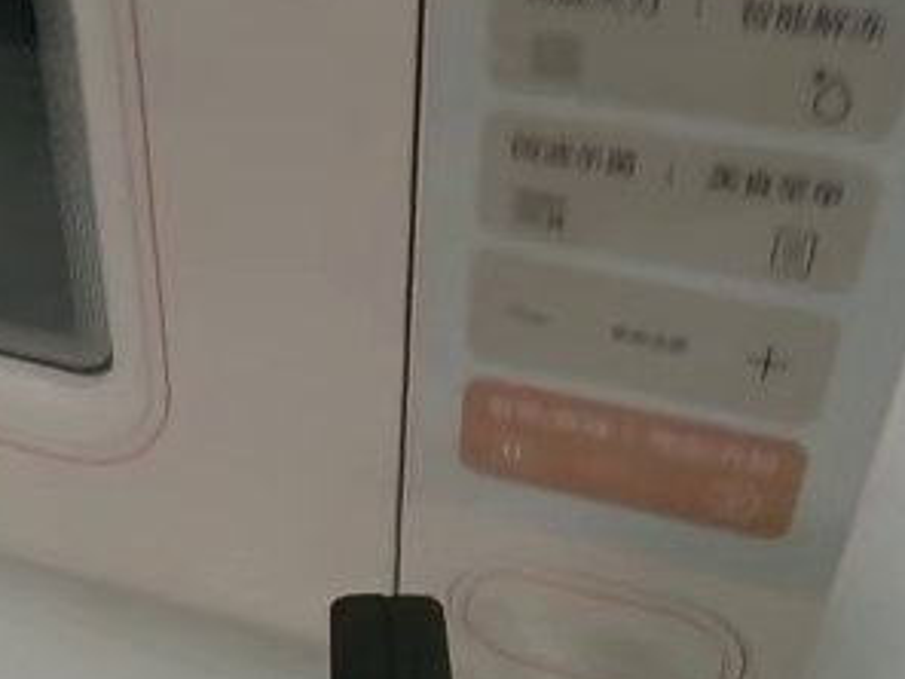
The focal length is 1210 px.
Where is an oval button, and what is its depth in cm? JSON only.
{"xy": [643, 646], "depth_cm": 23.5}
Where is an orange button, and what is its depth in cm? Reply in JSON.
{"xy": [554, 441], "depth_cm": 21.7}
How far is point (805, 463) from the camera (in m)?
0.20
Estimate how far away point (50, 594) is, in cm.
30.0
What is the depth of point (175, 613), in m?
0.29
